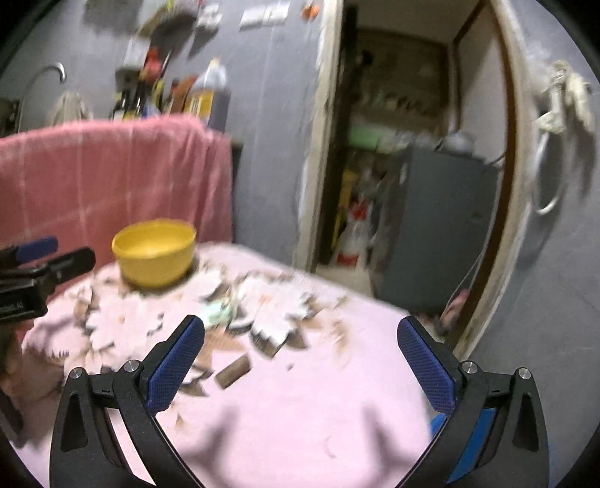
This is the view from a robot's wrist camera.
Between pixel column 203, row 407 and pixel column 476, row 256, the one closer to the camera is pixel column 203, row 407.
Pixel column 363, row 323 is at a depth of 25.5 cm.
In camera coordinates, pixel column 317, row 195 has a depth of 69.1 cm.
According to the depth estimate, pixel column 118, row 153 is 26.6 cm from the camera.
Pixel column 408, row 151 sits 89.7 cm from the camera.
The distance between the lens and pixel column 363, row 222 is 153.0 cm.
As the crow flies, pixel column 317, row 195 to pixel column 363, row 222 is 92.6 cm.
